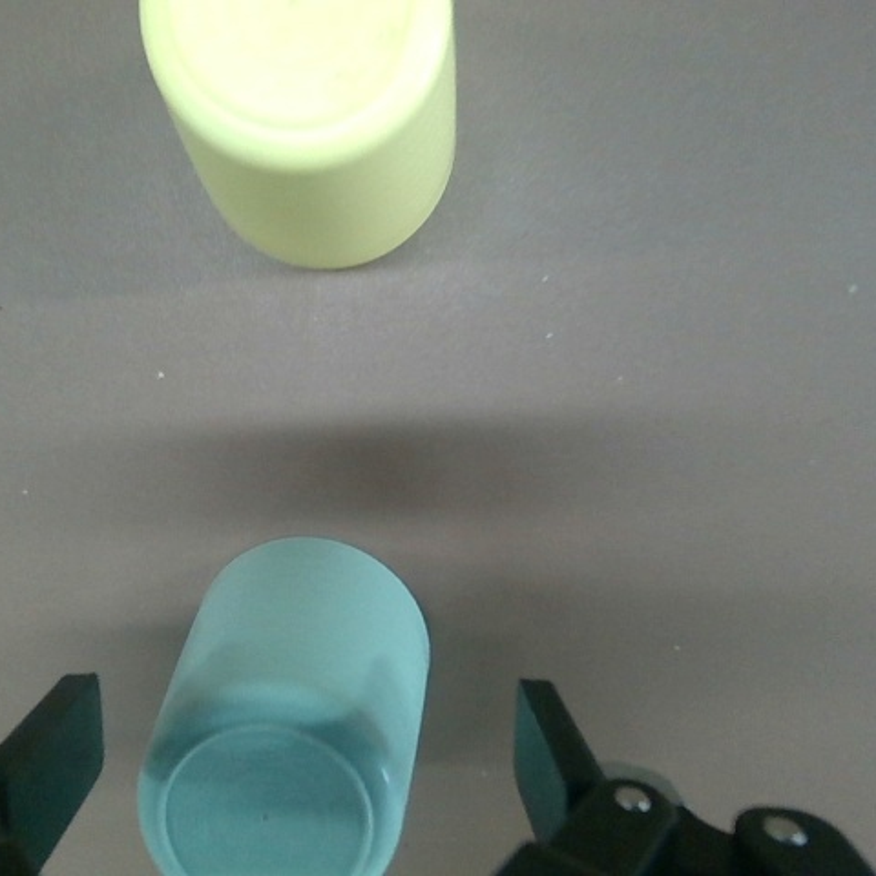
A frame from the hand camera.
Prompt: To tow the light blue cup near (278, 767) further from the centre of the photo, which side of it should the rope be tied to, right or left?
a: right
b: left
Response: b

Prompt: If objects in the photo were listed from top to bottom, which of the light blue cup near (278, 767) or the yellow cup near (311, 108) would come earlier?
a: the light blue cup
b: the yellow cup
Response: b

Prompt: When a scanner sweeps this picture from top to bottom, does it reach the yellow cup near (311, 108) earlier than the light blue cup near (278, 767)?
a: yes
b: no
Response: a

